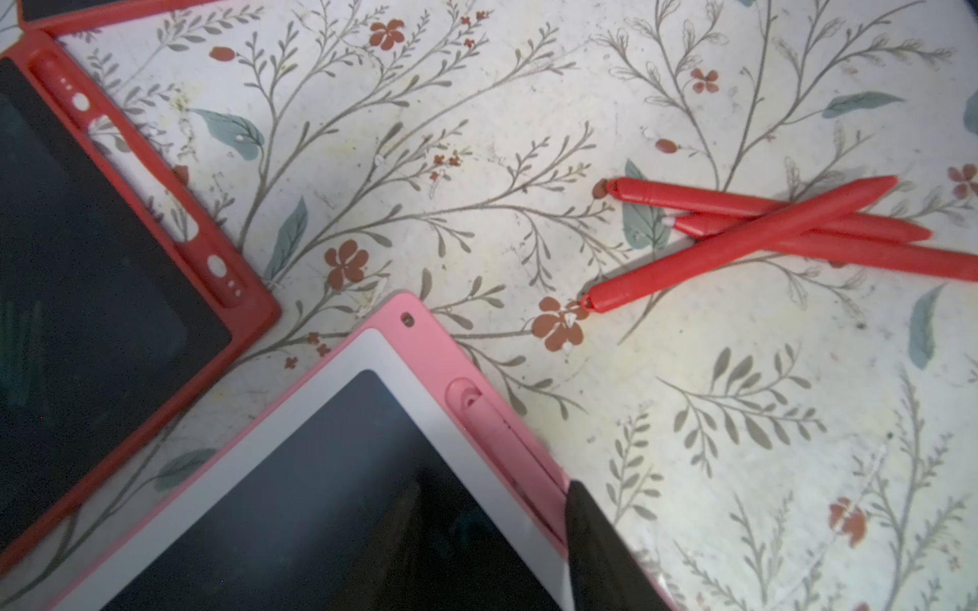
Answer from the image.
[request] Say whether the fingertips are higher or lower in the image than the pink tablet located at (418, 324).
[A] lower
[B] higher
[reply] A
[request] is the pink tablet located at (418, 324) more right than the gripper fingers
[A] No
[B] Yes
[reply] A
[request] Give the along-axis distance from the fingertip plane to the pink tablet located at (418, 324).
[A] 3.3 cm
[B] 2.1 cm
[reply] A
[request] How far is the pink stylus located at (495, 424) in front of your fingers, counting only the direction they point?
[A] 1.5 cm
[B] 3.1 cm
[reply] A
